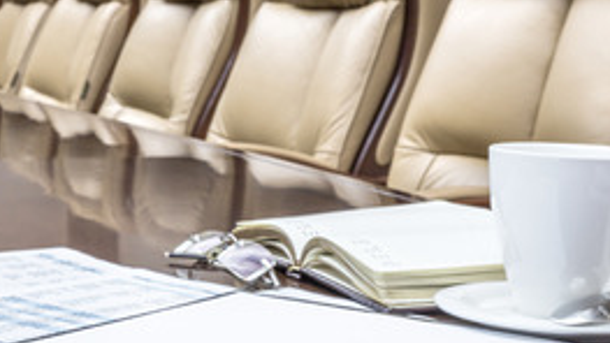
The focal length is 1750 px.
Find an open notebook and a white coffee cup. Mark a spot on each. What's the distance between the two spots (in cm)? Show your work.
Open notebook: pixel (388, 249), depth ≈ 110.8 cm
White coffee cup: pixel (576, 221), depth ≈ 98.4 cm
Offset in the image plane ≈ 9.9 cm
Depth offset = 110.8 − 98.4 = 12.4 cm
Distance = √(offset in the image plane² + depth offset²) = √(9.9² + 12.4²) = 15.9 cm
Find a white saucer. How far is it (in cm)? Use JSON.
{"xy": [509, 318], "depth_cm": 98.1}
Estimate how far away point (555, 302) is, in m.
0.990
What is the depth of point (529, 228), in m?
0.999
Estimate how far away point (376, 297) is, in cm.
104.3
